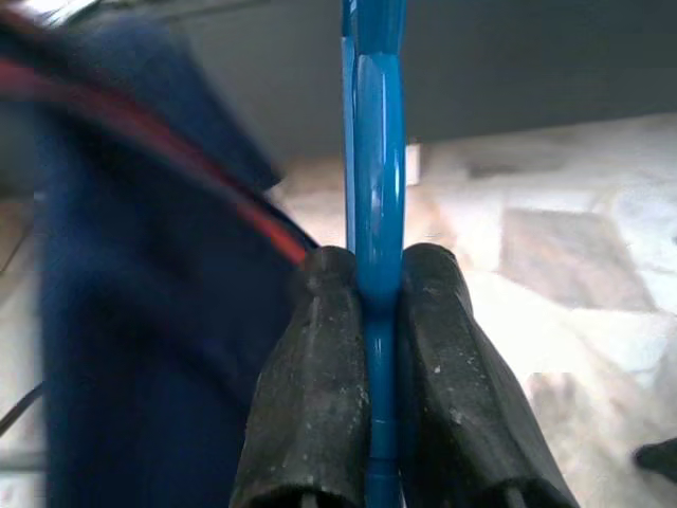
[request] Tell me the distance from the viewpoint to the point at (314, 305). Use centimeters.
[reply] 7.2 centimeters
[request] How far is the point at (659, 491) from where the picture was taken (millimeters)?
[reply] 622 millimeters
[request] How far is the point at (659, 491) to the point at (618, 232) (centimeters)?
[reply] 48.4 centimeters
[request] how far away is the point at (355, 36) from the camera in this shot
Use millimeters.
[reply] 77 millimeters
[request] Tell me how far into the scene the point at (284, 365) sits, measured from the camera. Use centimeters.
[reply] 6.2 centimeters
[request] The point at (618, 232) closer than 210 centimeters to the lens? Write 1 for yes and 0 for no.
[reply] 1
